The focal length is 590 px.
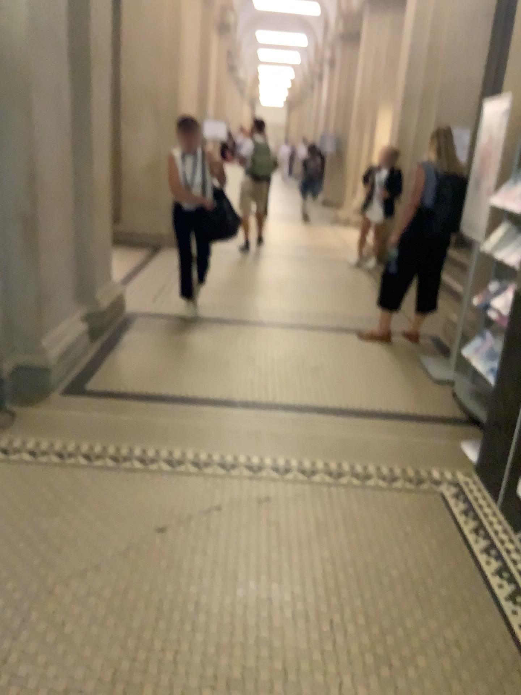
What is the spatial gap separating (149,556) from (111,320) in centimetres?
262

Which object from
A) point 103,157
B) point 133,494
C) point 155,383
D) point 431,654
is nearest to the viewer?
point 431,654

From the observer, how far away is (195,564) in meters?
2.10

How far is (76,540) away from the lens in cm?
217

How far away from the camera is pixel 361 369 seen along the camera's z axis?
4094mm

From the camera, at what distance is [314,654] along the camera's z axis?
178 centimetres

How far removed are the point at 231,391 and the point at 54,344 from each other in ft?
3.56

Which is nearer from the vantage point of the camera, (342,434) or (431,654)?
(431,654)

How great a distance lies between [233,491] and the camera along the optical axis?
101 inches

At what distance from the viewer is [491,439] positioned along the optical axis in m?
2.78

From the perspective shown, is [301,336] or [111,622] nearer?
[111,622]

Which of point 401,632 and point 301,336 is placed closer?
point 401,632

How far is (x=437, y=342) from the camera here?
4488 mm

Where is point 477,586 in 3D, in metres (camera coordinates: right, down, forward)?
(0.79, 0.89, 2.12)

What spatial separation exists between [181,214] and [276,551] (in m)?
3.32

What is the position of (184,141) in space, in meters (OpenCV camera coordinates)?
(-0.60, -1.59, 4.71)

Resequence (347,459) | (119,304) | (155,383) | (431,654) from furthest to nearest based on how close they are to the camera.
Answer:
(119,304) > (155,383) > (347,459) > (431,654)

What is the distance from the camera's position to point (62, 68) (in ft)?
10.3

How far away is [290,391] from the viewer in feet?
12.0

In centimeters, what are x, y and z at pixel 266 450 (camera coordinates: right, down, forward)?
(3, 55, 294)

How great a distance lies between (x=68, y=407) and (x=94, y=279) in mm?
1346

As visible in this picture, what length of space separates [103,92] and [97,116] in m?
0.19

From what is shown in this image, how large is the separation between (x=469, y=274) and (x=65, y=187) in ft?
9.90
